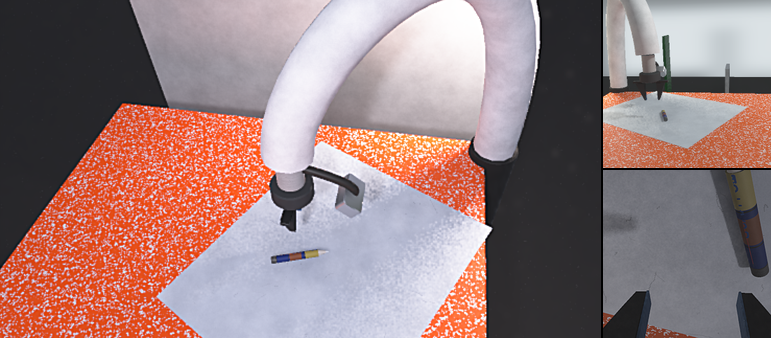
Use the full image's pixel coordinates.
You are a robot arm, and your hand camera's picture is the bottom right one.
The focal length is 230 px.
**Is the gripper pointing at the marker at column 748, row 219 tightly enough, meaning within 2 inches? Write 1 for yes and 0 for no.**
1

**What's the approach distance from the fingertips to the marker at column 748, row 219 (inches)? Round it. Leave out the unit.**
2

